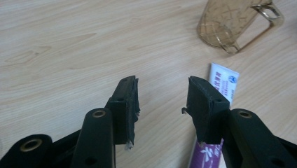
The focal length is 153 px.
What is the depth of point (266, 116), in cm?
21.5
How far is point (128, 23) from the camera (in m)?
0.271
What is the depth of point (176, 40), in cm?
26.5
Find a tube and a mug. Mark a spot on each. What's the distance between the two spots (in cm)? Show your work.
Tube: pixel (222, 82), depth ≈ 21.9 cm
Mug: pixel (231, 23), depth ≈ 23.3 cm
Gap in the image plane ≈ 9.2 cm
Depth gap = 23.3 − 21.9 = 1.4 cm
Straight-line distance = √(gap in the image plane² + depth gap²) = √(9.2² + 1.4²) = 9.3 cm
